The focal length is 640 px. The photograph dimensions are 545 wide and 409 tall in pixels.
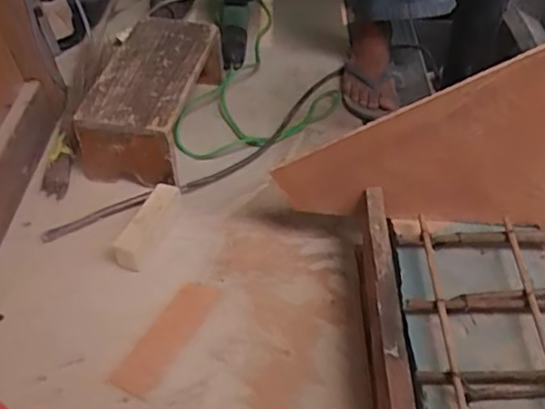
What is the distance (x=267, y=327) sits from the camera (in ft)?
3.21

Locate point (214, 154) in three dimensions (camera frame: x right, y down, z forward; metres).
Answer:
(-0.112, -0.097, 1.249)

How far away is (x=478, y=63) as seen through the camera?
2.689ft

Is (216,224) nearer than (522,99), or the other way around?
(522,99)

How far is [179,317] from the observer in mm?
996

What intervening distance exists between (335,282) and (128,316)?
329mm

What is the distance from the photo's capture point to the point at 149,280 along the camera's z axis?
1.03m

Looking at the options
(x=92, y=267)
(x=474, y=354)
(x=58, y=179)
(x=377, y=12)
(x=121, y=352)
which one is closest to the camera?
(x=474, y=354)

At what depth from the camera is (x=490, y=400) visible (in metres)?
0.79

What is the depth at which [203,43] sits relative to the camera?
1239mm

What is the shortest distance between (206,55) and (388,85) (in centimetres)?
39.5

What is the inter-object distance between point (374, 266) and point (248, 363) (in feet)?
0.78

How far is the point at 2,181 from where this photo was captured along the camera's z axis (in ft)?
3.68

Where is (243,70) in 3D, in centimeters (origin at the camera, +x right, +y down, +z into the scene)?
(-6.3, -29.3, 140.3)

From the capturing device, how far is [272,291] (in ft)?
3.37

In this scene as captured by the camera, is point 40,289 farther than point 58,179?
No

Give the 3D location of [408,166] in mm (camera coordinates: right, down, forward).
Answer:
(199, -56, 935)

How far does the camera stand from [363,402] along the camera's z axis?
87.6 cm

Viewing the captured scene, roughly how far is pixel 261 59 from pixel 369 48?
9.61 inches

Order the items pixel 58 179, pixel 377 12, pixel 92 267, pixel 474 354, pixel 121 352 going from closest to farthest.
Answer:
pixel 474 354, pixel 121 352, pixel 92 267, pixel 58 179, pixel 377 12

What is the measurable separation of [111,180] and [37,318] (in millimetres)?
310

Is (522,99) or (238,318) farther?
(238,318)

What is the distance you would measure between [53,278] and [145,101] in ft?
1.10
